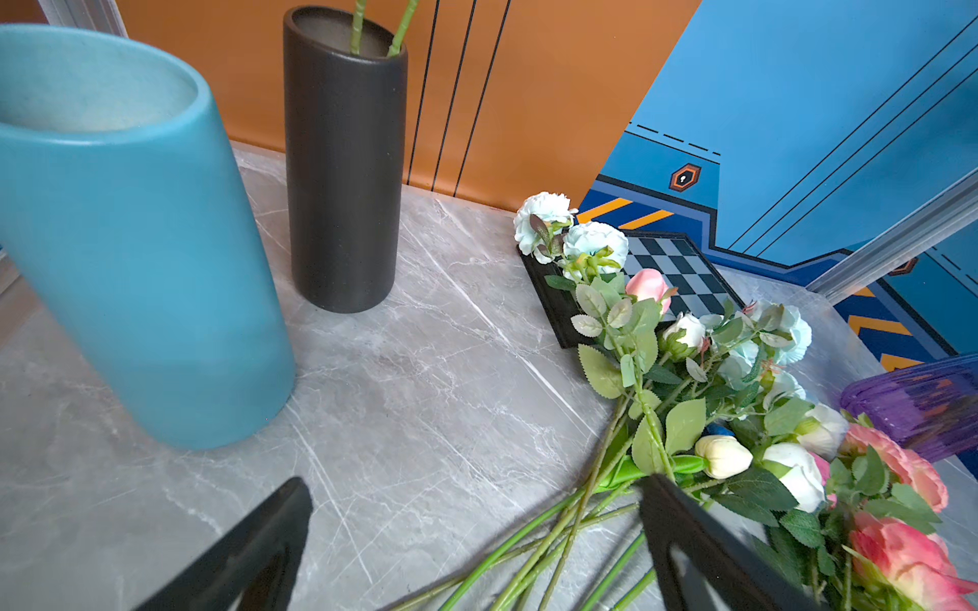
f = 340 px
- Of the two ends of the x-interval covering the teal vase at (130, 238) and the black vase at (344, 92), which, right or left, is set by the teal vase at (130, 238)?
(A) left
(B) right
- (A)
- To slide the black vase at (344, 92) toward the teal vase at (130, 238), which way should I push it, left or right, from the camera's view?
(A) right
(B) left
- (B)
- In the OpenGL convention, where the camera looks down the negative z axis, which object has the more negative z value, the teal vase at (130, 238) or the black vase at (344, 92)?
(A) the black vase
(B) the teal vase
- (A)
